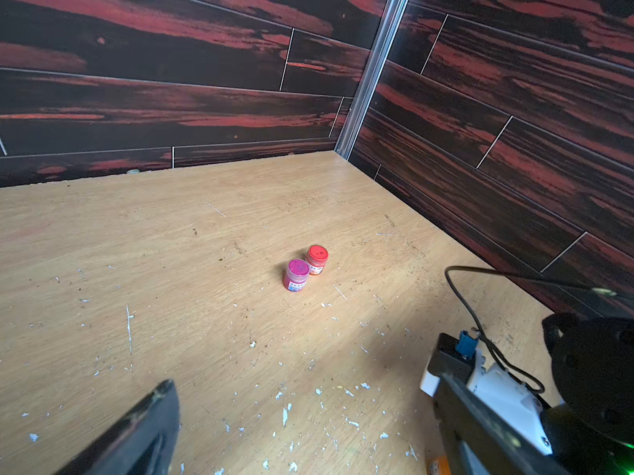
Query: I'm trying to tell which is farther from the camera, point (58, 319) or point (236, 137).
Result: Point (236, 137)
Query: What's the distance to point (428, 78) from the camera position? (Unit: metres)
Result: 0.646 m
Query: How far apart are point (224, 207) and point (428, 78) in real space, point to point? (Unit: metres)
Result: 0.552 m
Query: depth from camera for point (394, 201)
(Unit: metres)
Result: 0.710 m
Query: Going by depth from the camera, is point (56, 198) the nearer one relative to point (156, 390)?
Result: No
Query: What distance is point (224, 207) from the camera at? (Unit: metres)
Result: 0.473 m
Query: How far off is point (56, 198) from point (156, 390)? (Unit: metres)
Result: 0.446 m
